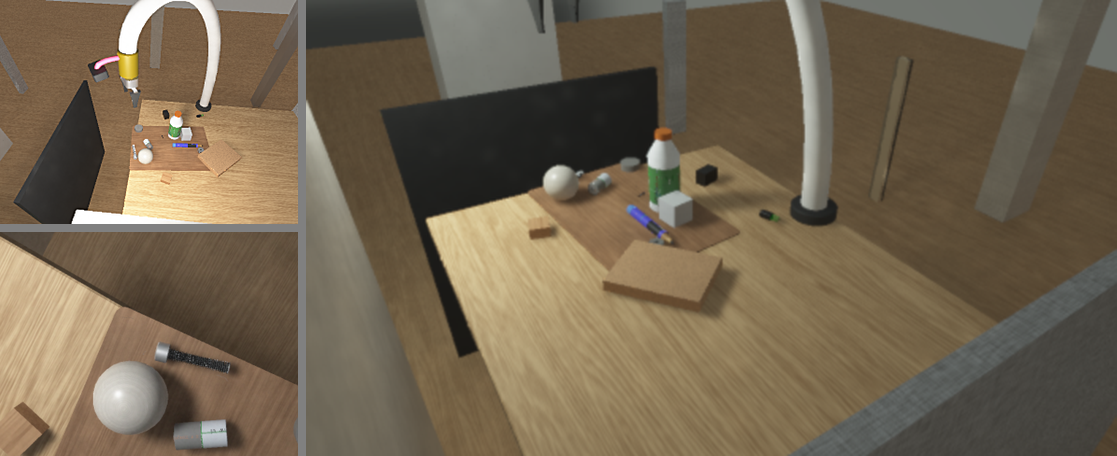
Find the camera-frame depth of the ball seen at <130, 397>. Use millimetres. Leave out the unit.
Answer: 384
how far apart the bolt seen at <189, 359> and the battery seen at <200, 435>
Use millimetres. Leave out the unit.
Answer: 73
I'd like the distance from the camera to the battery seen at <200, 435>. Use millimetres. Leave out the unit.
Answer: 422
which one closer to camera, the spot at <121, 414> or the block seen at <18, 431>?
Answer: spot at <121, 414>
